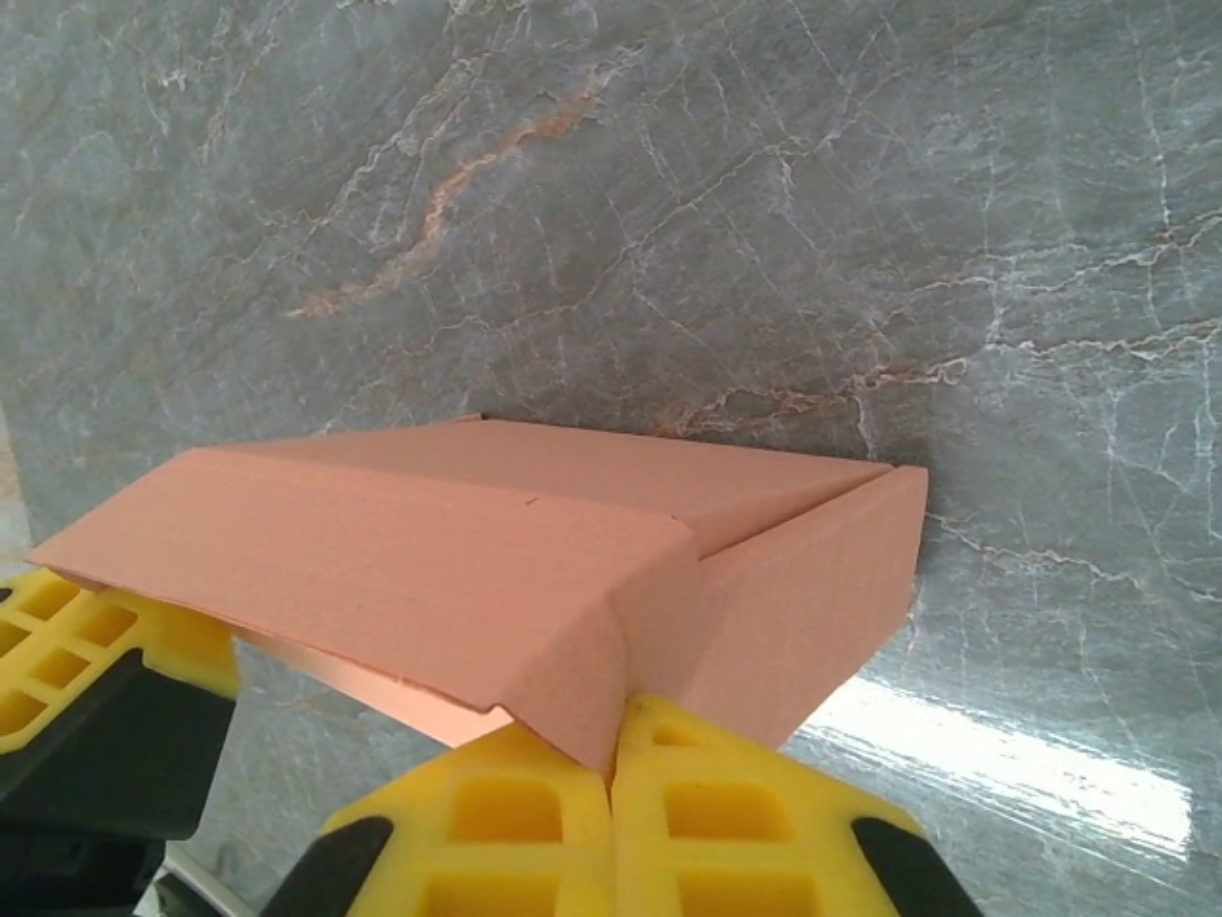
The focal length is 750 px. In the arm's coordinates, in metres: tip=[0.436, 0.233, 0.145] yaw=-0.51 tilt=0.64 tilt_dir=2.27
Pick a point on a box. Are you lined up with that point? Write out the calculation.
Box: pixel (476, 554)
Spot straight below the gripper: (703, 663)
Error right in the image ≈ -0.018 m
Error up in the image ≈ 0.021 m
Image right, in the arm's axes = (cos(yaw), sin(yaw)) = (cos(-0.51), sin(-0.51)) = (0.873, -0.488)
Image up, in the arm's axes = (-sin(yaw), cos(yaw)) = (0.488, 0.873)
Move = error right · image right + error up · image up = -0.018 · (0.873, -0.488) + 0.021 · (0.488, 0.873) = (-0.005, 0.027) m
Goal = tip + move = (0.436, 0.233) + (-0.005, 0.027) = (0.431, 0.260) m
Distance to move = √((-0.005)² + 0.027²) = 0.027 m
Lined up (within 0.02 m)? 0.027 ≥ 0.02, so no
